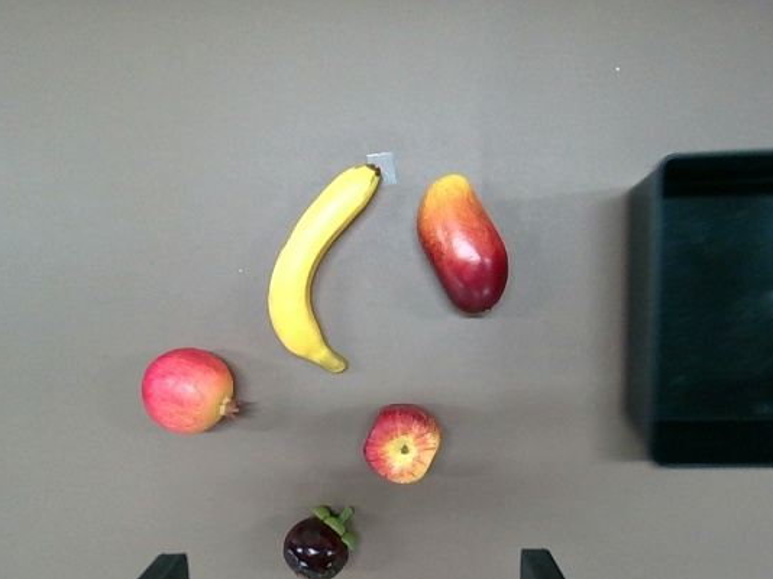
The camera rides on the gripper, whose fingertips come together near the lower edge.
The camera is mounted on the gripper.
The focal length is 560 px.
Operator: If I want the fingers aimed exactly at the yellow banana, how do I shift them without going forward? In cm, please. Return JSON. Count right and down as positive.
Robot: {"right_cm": -6.5, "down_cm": -10.8}
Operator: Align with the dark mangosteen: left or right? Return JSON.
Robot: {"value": "left"}
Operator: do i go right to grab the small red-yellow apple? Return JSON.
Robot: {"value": true}
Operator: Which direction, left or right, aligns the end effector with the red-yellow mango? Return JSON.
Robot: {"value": "right"}
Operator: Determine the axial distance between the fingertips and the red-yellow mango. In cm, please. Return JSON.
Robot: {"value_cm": 31.3}
